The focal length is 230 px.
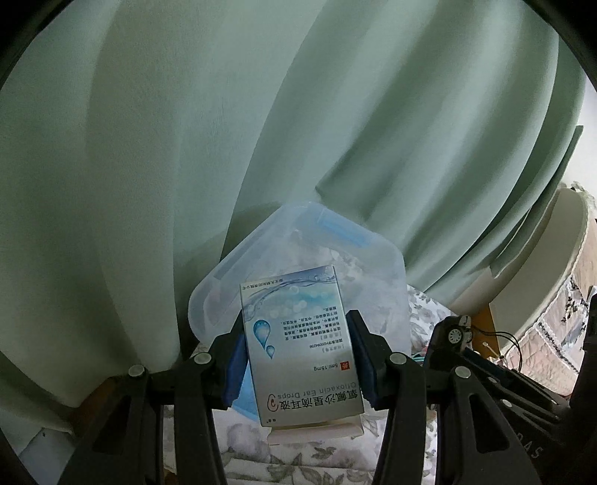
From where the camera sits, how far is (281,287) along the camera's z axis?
0.307 feet

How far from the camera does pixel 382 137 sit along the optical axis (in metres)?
0.384

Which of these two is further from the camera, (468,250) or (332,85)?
(468,250)

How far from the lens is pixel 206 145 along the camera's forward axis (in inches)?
8.37

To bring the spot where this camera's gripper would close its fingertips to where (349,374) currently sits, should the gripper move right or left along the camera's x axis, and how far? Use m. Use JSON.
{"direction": "right", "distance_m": 0.021}

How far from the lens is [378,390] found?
0.062 meters

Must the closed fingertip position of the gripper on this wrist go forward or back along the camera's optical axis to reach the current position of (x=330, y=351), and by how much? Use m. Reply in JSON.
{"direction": "back", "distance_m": 0.047}

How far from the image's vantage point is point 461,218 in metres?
0.404

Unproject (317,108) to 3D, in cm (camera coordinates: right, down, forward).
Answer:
(3.4, -25.2, 33.2)

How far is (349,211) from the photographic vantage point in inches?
20.16

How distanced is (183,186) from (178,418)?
9.24 inches

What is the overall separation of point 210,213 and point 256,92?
0.178 m

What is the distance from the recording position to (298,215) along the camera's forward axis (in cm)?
36.6

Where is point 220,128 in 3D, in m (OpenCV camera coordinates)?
(-0.084, -0.137, 0.211)

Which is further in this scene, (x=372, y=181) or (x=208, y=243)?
(x=372, y=181)

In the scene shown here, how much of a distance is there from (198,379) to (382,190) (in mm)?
469

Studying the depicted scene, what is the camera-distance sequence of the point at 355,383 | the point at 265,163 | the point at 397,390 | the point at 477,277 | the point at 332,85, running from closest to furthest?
1. the point at 397,390
2. the point at 355,383
3. the point at 332,85
4. the point at 265,163
5. the point at 477,277

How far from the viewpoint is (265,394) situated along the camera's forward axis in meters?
0.079

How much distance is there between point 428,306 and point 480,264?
188 mm

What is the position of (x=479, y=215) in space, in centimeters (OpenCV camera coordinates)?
(39.7, -8.8, 37.9)

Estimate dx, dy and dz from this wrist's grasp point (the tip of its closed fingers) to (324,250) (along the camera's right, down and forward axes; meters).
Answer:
(0.048, -0.043, 0.269)

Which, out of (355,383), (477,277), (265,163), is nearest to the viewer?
(355,383)

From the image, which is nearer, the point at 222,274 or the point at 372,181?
the point at 222,274

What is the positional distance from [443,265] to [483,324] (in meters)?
0.240

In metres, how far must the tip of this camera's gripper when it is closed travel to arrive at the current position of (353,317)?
0.040

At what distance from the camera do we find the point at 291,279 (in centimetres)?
9.5

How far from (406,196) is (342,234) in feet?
0.608
